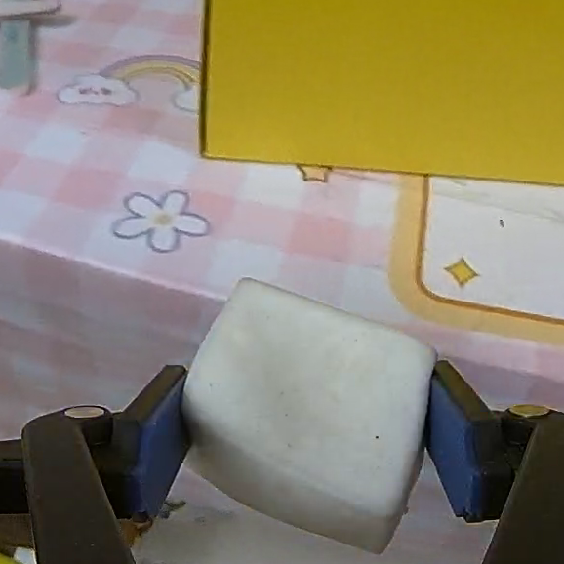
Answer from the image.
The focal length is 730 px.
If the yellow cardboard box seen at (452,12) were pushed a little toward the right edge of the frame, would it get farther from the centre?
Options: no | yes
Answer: yes
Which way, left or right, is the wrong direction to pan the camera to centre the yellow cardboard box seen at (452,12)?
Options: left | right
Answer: left
